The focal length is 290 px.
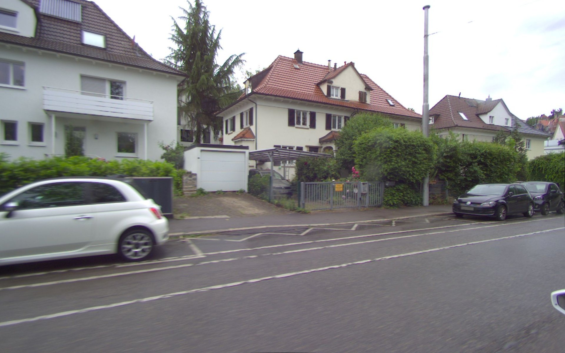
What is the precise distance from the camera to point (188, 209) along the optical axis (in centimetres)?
1067

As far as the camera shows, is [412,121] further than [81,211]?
Yes

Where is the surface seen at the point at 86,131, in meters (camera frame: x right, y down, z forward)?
(-10.67, -2.41, 15.56)

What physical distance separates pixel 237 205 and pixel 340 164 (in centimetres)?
1080

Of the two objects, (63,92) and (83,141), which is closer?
(63,92)

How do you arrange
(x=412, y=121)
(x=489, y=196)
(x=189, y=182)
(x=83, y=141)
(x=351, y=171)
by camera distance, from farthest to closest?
(x=412, y=121), (x=351, y=171), (x=83, y=141), (x=189, y=182), (x=489, y=196)

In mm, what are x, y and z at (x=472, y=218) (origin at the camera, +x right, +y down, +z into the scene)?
(7500, 1510, 11546)

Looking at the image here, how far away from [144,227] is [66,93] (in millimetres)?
12659

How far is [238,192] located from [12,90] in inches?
463

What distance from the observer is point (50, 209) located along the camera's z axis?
15.4 feet

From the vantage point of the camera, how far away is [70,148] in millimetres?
13901

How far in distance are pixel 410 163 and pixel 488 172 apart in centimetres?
787

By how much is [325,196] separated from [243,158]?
15.7ft

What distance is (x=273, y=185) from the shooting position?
13273mm

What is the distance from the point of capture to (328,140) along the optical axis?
23.1 m

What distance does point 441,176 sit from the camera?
16480mm

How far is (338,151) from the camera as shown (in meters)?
20.6

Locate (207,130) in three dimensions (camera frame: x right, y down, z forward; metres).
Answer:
(-10.79, -6.45, 40.21)

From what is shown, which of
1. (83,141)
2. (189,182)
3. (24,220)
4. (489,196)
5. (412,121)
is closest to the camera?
(24,220)

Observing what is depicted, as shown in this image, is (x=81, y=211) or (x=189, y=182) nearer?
(x=81, y=211)

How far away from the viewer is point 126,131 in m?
17.2

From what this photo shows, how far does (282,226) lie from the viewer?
869 cm

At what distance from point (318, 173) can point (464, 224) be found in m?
7.10
